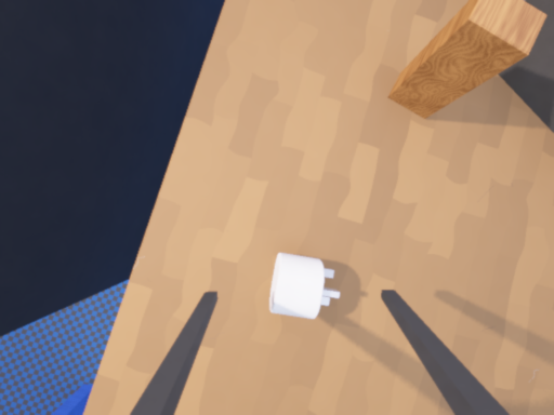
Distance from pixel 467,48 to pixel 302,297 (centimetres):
18.9 centimetres
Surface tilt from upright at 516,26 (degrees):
90°
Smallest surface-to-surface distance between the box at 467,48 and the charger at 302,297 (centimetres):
15.8 centimetres
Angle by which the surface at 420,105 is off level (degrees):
90°
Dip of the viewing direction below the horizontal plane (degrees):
85°
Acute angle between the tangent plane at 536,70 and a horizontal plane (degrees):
90°
